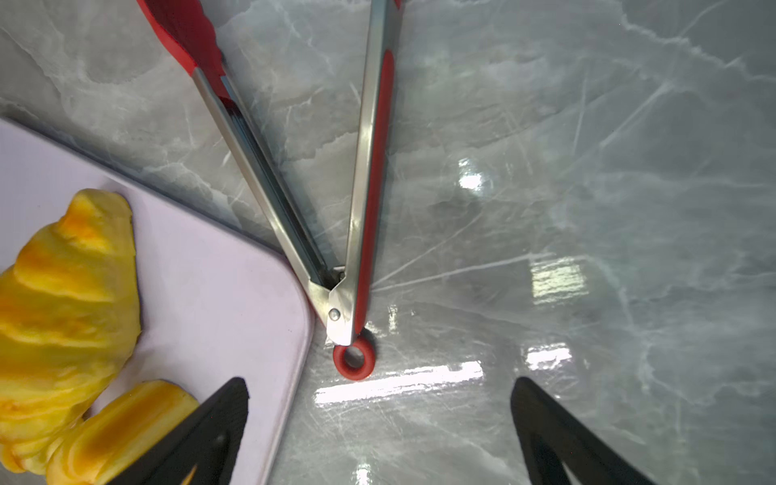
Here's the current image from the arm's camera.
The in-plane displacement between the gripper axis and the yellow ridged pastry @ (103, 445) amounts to 0.148 meters left and 0.070 meters down.
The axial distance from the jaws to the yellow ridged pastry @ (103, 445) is 0.019 meters.
